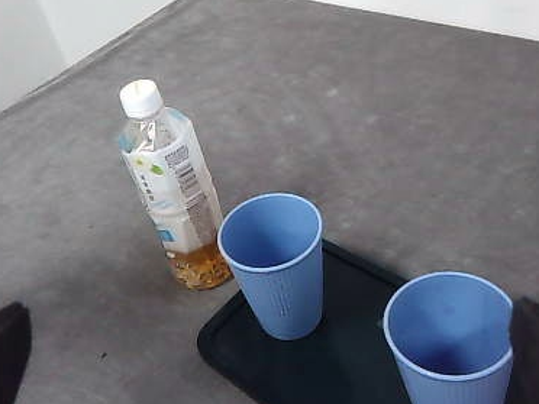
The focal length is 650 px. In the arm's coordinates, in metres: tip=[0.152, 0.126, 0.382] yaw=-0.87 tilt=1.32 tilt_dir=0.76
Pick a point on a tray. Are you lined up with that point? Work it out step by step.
Tray: at (345, 400)
Spot straight below the gripper: below the picture
Gap right in the picture ≈ -0.018 m
Gap up in the picture ≈ 0.218 m
Picture right, in the arm's axes = (cos(yaw), sin(yaw)) = (cos(-0.87), sin(-0.87)) = (0.645, -0.764)
Picture up, in the arm's axes = (-sin(yaw), cos(yaw)) = (0.764, 0.645)
Move = gap right × picture right + gap up × picture up = -0.018 × (0.645, -0.764) + 0.218 × (0.764, 0.645) = (0.155, 0.154) m
Target = tip + move = (0.152, 0.126) + (0.155, 0.154) = (0.307, 0.280) m
Length of the move = √(0.155² + 0.154²) = 0.218 m
Lined up (within 0.02 m)? 0.218 ≥ 0.02, so no
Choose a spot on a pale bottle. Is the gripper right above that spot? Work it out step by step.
Pale bottle: at (168, 188)
Spot straight below the gripper: below the picture
Gap right in the picture ≈ -0.132 m
Gap up in the picture ≈ 0.342 m
Picture right, in the arm's axes = (cos(yaw), sin(yaw)) = (cos(-0.87), sin(-0.87)) = (0.645, -0.764)
Picture up, in the arm's axes = (-sin(yaw), cos(yaw)) = (0.764, 0.645)
Move = gap right × picture right + gap up × picture up = -0.132 × (0.645, -0.764) + 0.342 × (0.764, 0.645) = (0.176, 0.321) m
Target = tip + move = (0.152, 0.126) + (0.176, 0.321) = (0.328, 0.447) m
Length of the move = √(0.176² + 0.321²) = 0.366 m
Lined up (within 0.02 m)? 0.366 ≥ 0.02, so no
